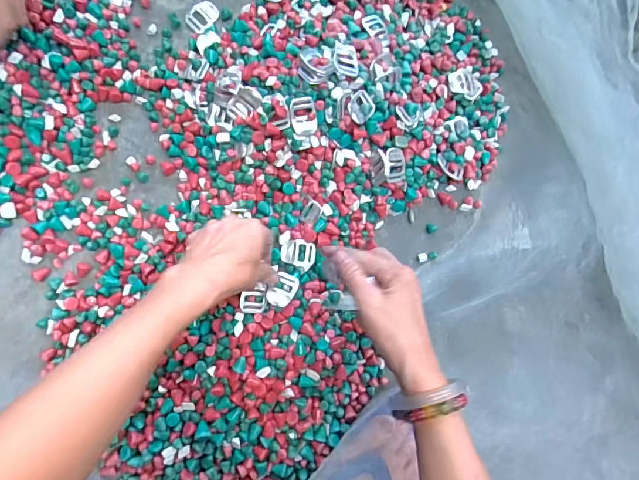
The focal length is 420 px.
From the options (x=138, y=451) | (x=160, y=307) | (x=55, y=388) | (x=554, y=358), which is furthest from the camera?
(x=554, y=358)

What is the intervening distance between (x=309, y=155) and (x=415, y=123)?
129 mm

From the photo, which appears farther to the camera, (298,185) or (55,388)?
(298,185)

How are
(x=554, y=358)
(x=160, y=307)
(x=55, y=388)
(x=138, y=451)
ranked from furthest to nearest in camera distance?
1. (x=554, y=358)
2. (x=138, y=451)
3. (x=160, y=307)
4. (x=55, y=388)

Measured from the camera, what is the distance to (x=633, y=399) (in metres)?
0.497

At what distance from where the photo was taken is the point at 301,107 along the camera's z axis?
452 mm

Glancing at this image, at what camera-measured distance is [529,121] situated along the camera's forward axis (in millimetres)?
505

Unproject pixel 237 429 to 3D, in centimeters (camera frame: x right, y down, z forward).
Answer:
(-8.8, 20.4, 45.7)

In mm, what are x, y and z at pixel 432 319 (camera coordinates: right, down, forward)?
(136, 96, 511)

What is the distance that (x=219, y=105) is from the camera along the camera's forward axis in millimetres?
466

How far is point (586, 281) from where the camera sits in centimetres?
50.4

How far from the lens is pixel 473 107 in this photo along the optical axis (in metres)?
0.508

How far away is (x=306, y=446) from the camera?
0.468 m

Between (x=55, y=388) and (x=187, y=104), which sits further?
(x=187, y=104)

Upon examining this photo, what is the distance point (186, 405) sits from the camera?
0.450 meters

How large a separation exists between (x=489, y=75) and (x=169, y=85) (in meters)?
0.379

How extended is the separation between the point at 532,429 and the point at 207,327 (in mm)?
385

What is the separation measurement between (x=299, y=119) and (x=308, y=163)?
4.9 cm

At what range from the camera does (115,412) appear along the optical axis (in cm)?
28.2

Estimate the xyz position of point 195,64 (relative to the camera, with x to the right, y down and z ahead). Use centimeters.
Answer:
(-14.2, -20.0, 48.5)

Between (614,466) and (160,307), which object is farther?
(614,466)

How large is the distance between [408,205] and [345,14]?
0.227 meters

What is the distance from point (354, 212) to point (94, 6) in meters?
0.373
